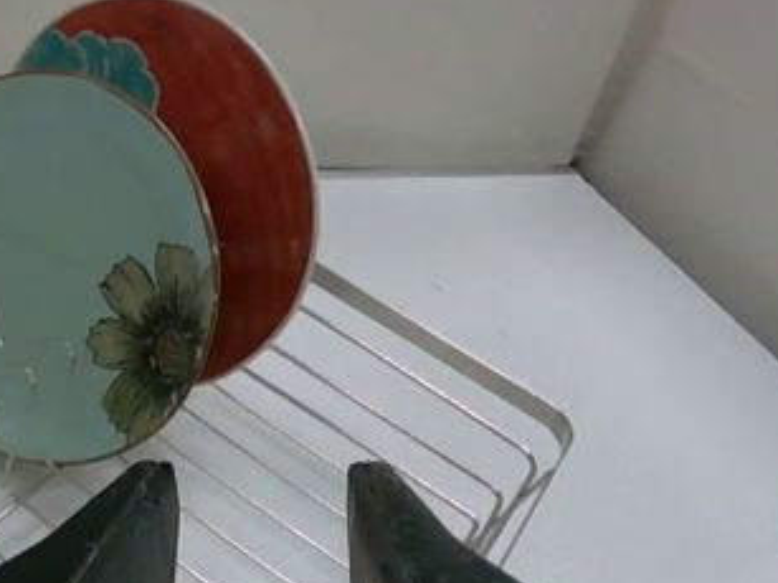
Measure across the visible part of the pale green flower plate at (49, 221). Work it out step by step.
Actual size: about 18.9 cm
Edges: (51, 74), (51, 462)
Size in pixels = 462 - 74 = 388 px
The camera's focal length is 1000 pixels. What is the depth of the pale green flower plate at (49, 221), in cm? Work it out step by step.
Depth = focal length * actual size / size in pixels = 1000 * 18.9 / 388 = 48.7 cm
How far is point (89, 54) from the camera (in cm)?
53.8
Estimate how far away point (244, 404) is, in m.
0.623
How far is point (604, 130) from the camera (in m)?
1.060
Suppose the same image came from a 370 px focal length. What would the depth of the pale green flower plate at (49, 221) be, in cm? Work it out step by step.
Depth = focal length * actual size / size in pixels = 370 * 18.9 / 388 = 18.0 cm
